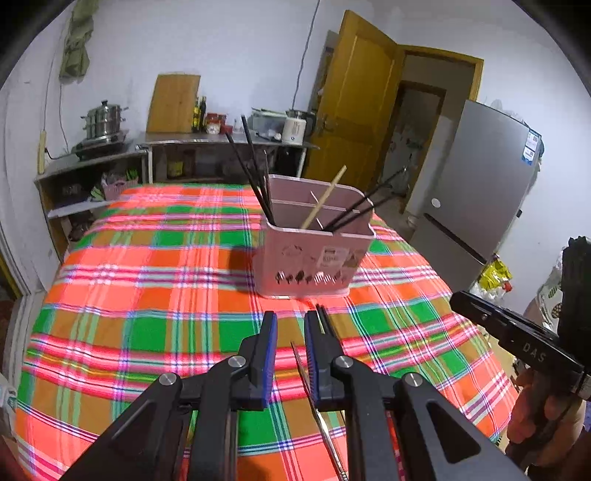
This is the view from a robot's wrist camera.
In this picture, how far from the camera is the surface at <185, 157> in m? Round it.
1.3
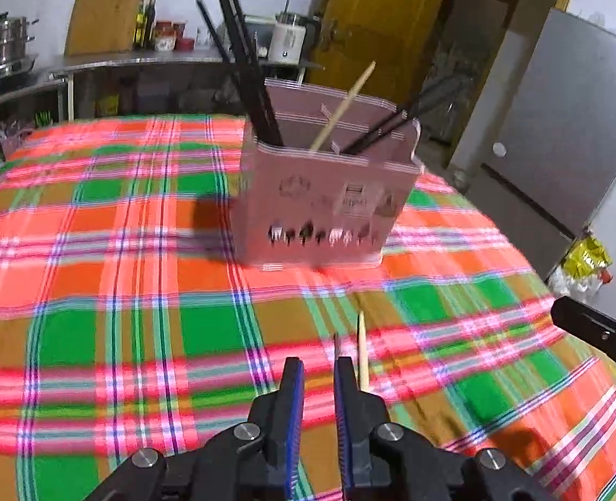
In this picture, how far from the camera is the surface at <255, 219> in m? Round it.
0.3
